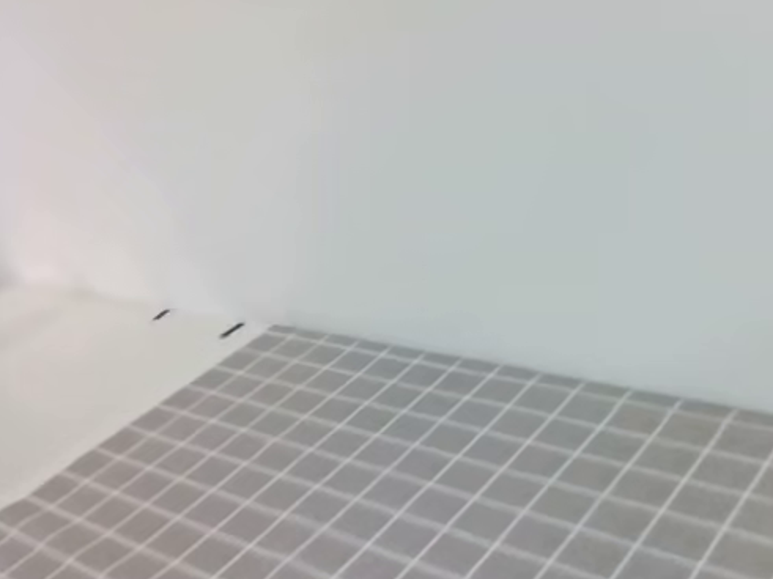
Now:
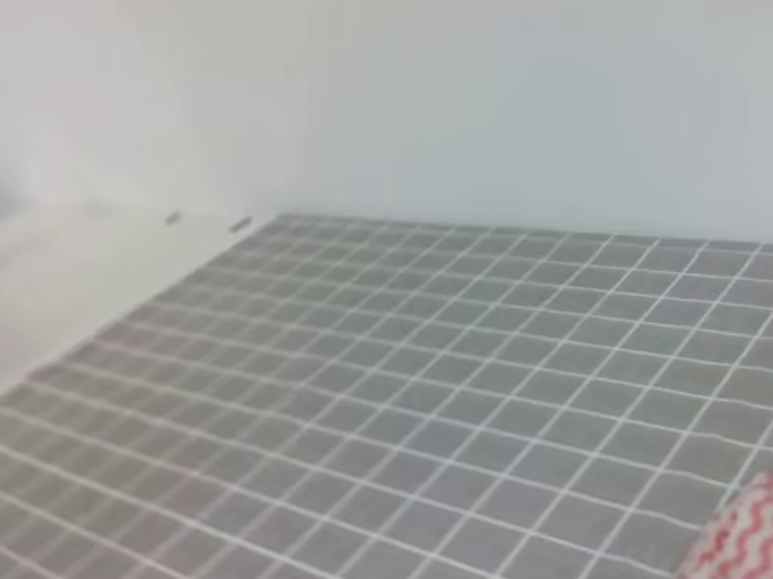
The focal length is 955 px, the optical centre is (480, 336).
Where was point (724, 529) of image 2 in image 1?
out of view
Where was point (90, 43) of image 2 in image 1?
[176, 146]
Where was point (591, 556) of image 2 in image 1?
out of view
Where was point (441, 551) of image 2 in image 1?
out of view
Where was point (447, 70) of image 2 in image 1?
[552, 218]
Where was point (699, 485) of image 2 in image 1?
out of view
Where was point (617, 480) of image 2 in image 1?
out of view
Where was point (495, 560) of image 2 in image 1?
out of view
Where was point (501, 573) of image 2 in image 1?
out of view
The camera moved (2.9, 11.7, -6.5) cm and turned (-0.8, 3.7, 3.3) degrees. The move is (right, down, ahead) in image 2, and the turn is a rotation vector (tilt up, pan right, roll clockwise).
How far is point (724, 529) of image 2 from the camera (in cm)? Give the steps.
Match in image 1: out of view, so can't triangulate
Depth by eye ≈ 51.3 cm
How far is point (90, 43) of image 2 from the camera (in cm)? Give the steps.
Match in image 1: (176, 146)
Lens distortion: small
With the camera's turn undone = (176, 146) rotated by (0.8, -3.7, -3.3) degrees = (94, 148)
Disparity in y = 148 - 43 = 105 px
Pixels from centre = 148 - 336 = -188 px
Depth = (focal length × move down - pixels from centre × move ahead) / disparity = (955 × 11.7 - (-188) × (-6.5)) / 105 = (11173.5 - 1222) / 105 = 9951.5 / 105 = 94.8 cm
